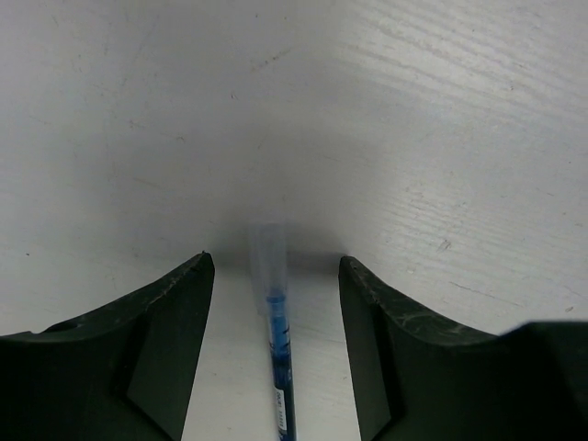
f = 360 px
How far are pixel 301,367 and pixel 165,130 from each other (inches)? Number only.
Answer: 5.0
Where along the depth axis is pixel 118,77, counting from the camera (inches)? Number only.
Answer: 4.9
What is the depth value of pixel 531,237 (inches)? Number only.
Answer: 5.5
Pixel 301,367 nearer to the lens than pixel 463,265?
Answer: no
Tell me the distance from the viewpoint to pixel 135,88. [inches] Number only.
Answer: 5.0
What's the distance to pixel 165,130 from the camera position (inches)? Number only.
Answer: 5.2
